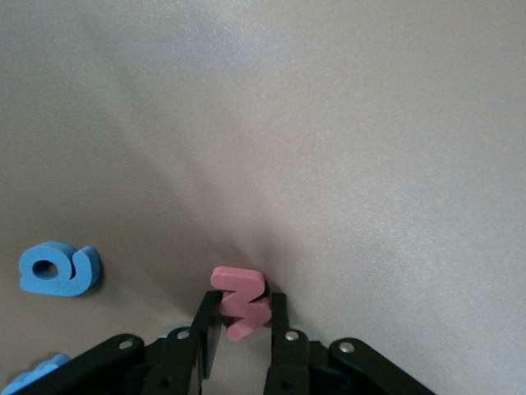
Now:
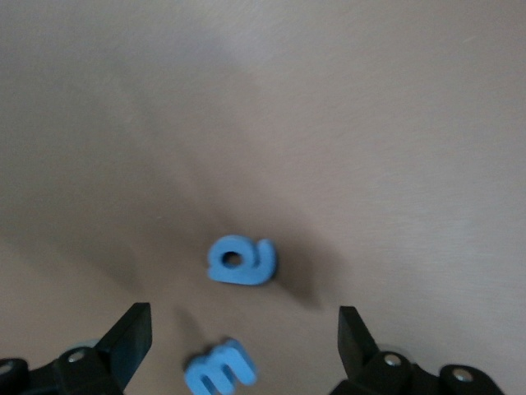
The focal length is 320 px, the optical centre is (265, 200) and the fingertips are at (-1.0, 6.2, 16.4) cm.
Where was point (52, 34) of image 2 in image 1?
out of view
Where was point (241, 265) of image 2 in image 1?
[57, 275]
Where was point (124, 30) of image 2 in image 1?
out of view
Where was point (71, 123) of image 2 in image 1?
out of view
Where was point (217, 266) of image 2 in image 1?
[29, 276]
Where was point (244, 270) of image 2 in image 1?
[59, 281]
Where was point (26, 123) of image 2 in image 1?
out of view
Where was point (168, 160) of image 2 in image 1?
out of view
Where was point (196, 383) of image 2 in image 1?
out of view
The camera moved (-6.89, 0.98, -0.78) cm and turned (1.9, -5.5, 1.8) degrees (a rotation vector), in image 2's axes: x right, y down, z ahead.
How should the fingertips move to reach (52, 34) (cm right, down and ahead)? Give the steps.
In image 1: out of view, so can't triangulate
Estimated depth ≈ 15.6 cm
Right of the camera ≈ -10.5 cm
Down from the camera ≈ -8.2 cm
From the fingertips = (right, down, depth) - fingertips = (-10.5, -8.2, 15.6) - (-1.0, 6.2, 16.4) = (-9.5, -14.4, -0.8) cm
Between the fingers? no
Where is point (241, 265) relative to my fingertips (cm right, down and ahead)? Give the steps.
In image 1: (57, 275)
Lens distortion: small
With the camera's turn undone = (57, 275) rotated by (-1.9, 5.5, -1.8) degrees = (99, 288)
Shift in x = 99 - 241 = -142 px
Pixels from centre = 99 - 265 = -166 px
Depth = (focal length × move right - pixels from centre × move ahead) / shift = (320 × (-6.89) - (-166) × (-0.78)) / (-142) = (-2204.8 - 129.48) / (-142) = -2334.28 / (-142) = 16.4 cm
Right of the camera = (x - centre x) × depth / focal length = (241 - 265) × 16.4 / 320 = -1.2 cm
Down from the camera = (y - centre y) × depth / focal length = (265 - 200) × 16.4 / 320 = 3.3 cm
From the fingertips = (right, down, depth) - fingertips = (-1.2, 3.3, 16.4) - (-1.0, 6.2, 16.4) = (-0.2, -2.9, 0.0) cm
Between the fingers? no
